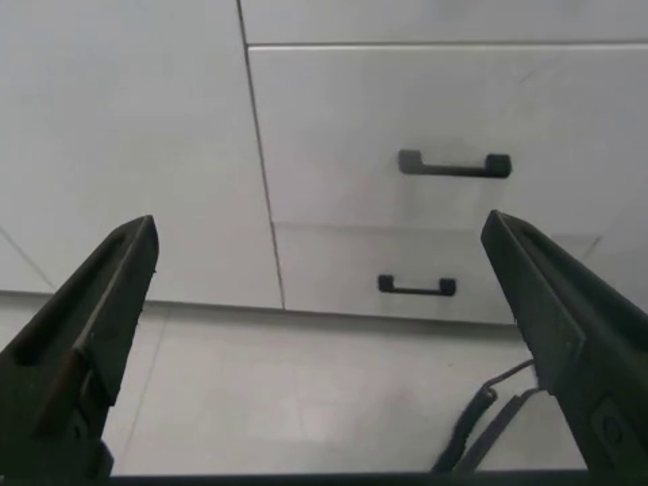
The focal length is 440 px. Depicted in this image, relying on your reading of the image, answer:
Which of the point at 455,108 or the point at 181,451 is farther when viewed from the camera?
the point at 181,451

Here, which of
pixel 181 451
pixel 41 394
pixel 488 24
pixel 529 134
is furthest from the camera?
pixel 181 451

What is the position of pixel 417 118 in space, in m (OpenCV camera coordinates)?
(0.085, -0.116, 0.416)

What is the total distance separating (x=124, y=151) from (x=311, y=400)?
19.35 inches

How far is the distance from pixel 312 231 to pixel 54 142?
0.309 meters

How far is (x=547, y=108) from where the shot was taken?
40.5 centimetres

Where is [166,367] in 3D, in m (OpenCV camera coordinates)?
(-0.284, 0.224, 0.764)

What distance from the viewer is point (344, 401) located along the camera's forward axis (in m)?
0.730

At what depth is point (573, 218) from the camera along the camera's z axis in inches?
20.43

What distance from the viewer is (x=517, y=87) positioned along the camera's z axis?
38.8 centimetres

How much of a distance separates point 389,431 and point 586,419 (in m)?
0.673

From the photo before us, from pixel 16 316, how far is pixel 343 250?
0.690 m

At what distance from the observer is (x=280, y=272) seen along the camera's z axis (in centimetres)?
63.5

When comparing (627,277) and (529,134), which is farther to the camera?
(627,277)

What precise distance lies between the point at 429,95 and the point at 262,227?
10.11 inches

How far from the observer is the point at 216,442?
69.6 cm

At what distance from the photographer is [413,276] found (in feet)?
2.060

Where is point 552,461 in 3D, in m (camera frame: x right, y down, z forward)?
(0.341, 0.327, 0.676)

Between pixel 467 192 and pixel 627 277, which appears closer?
pixel 467 192

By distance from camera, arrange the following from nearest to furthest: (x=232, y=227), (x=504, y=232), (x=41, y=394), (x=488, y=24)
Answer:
(x=41, y=394) < (x=504, y=232) < (x=488, y=24) < (x=232, y=227)

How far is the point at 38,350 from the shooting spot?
7.9 cm

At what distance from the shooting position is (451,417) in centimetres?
71.5

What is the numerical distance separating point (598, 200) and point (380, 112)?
26.9cm
